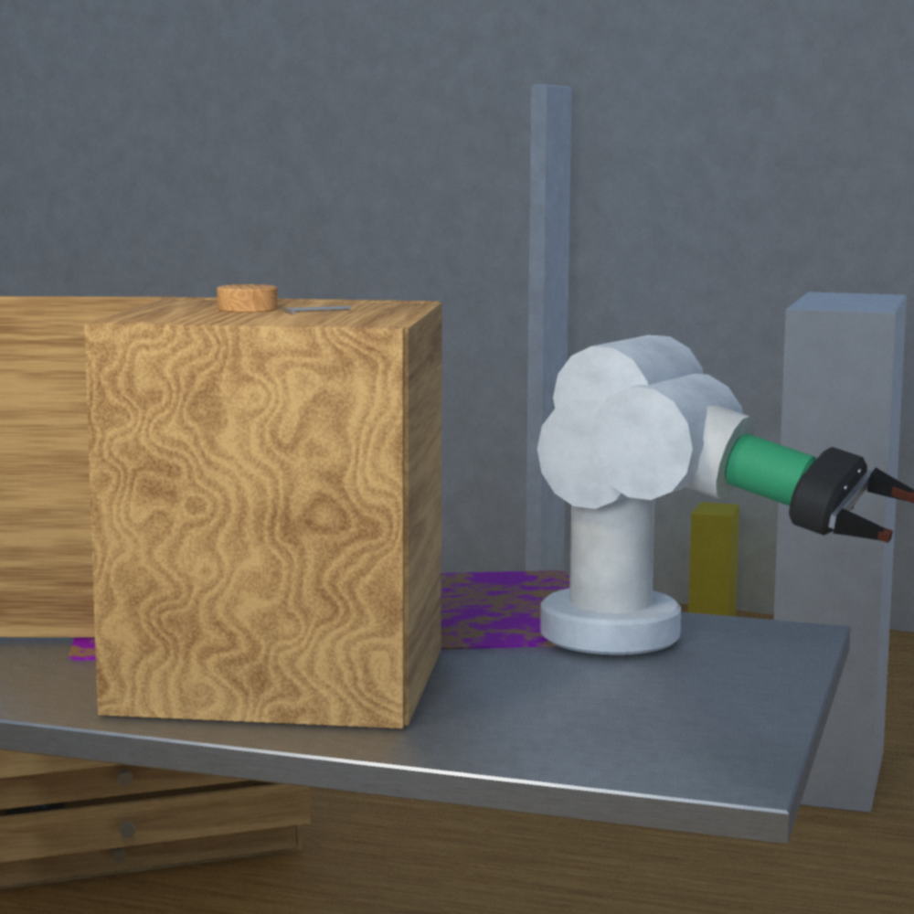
Input: How far from the camera would you say the hex key seen at 315,309 is? (in metres)
Output: 1.59 meters
Input: Tell me the distance between the camera and the point at 38,621. (in metres)
Output: 1.77 meters
Input: which is nearer, the point at 681,492 or the cylinder seen at 247,298
Output: the cylinder seen at 247,298
Input: Between the cylinder seen at 247,298 and the hex key seen at 315,309, what's the distance? (in metres)
Output: 0.06 meters
Input: What distance separates the point at 127,680 from the camera? (in metres)
Output: 1.54 meters
Input: Estimate the distance between the camera and the point at 387,711. (in metres)
Output: 1.51 meters
Input: From the point at 403,651, how far is the point at 681,492? (in metres)
Output: 3.51 meters
